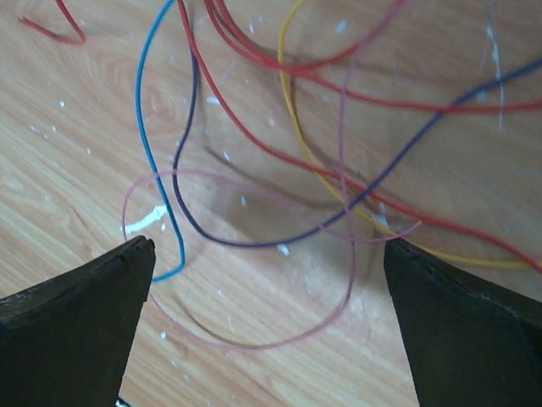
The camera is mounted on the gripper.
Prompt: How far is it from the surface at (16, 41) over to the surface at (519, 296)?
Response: 9.5 inches

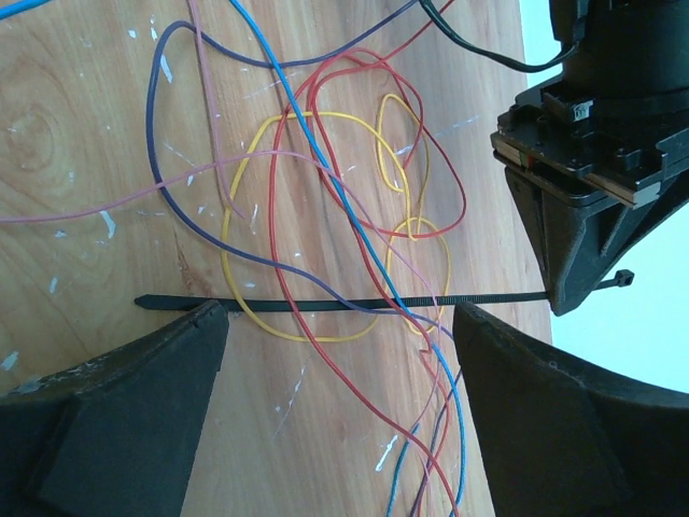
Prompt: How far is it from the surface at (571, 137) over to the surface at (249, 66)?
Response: 5.1 inches

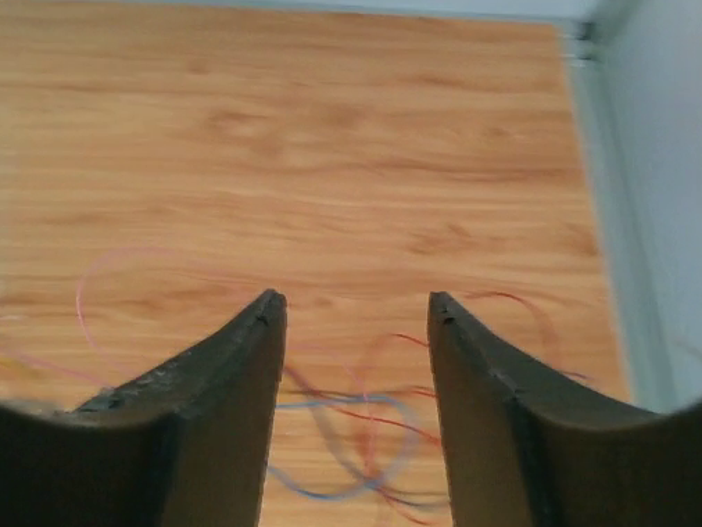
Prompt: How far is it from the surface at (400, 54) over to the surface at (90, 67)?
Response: 12.7 inches

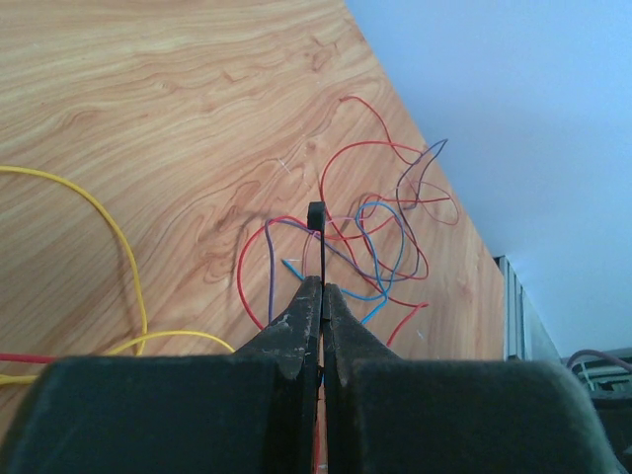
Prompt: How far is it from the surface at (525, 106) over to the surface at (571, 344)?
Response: 19.0 inches

